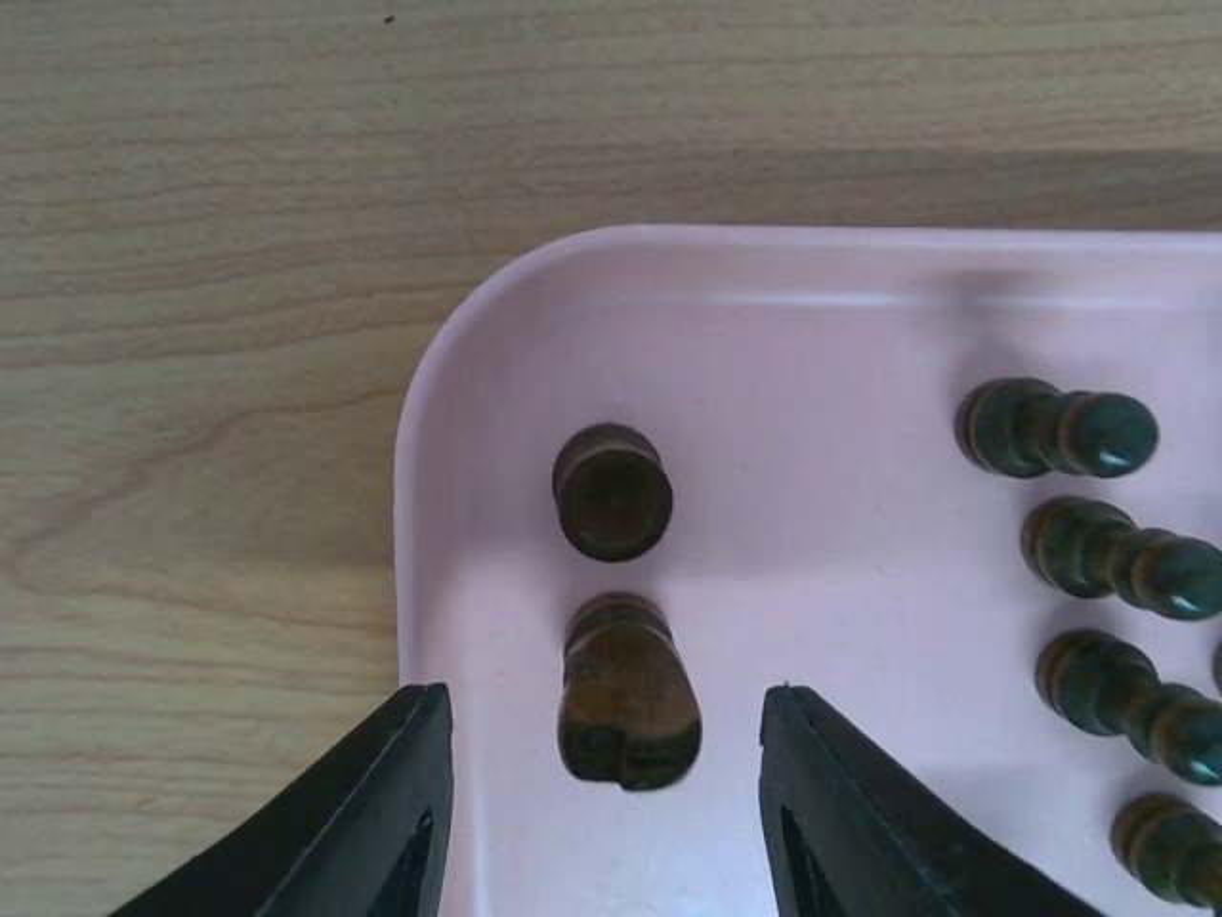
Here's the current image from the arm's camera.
physical length of the dark pawn at column 1024, row 428 (cm): 3
true width of the dark pawn at column 1024, row 428 (cm): 1
